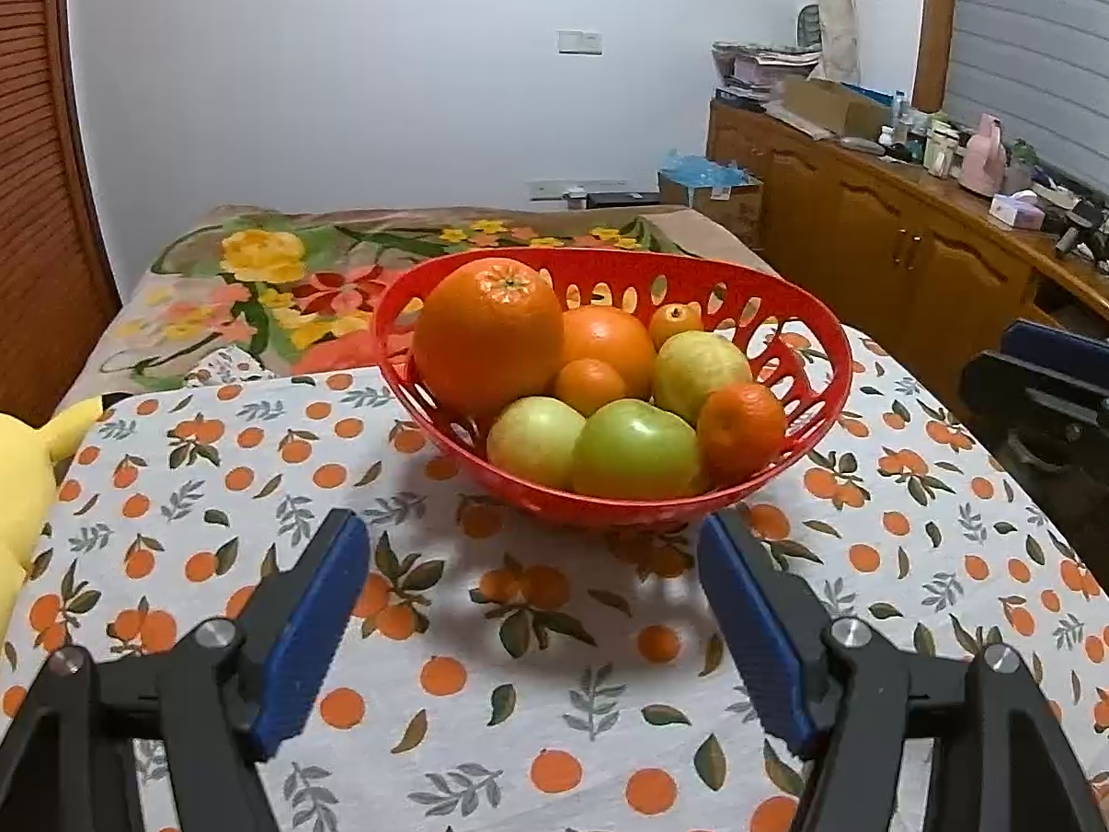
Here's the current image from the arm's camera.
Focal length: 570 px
**The wooden sideboard at column 900, row 250 and the green fruit at column 634, row 450: which one is nearer to the camera?**
The green fruit.

**Give me the depth of the red perforated basket. Measure in inches.**
13.2 in.

**width of the tangerine at column 486, row 338 in inches?**
3.0 in.

**Looking at the picture, what's the actual width of the green fruit at column 634, row 450 in inches?**
2.0 in.

